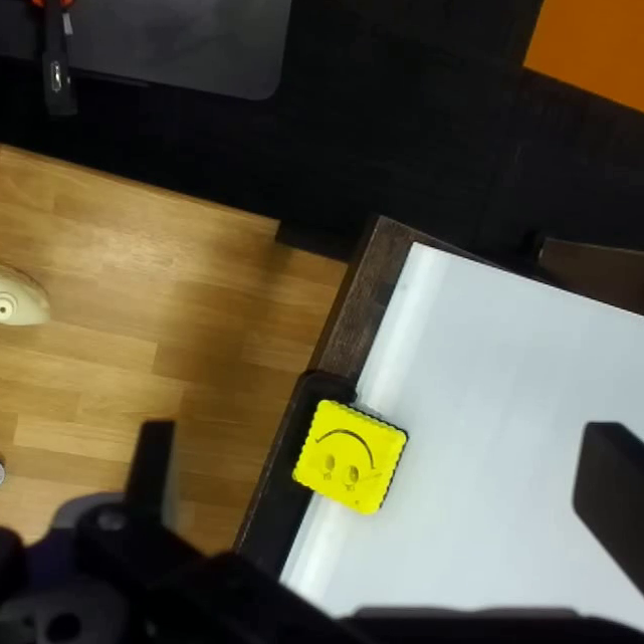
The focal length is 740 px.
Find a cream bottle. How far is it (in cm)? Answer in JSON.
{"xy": [8, 293], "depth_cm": 49.3}
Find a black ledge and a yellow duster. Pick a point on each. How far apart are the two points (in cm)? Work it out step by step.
Black ledge: pixel (275, 527), depth ≈ 45.5 cm
Yellow duster: pixel (351, 456), depth ≈ 41.3 cm
Offset in the image plane ≈ 6.4 cm
Depth offset = 45.5 - 41.3 = 4.2 cm
Distance = √(offset in the image plane² + depth offset²) = √(6.4² + 4.2²) = 7.7 cm
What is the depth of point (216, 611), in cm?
8.7
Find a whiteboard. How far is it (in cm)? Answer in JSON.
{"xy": [483, 396], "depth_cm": 39.7}
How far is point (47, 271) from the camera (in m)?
0.573
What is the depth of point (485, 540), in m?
0.391
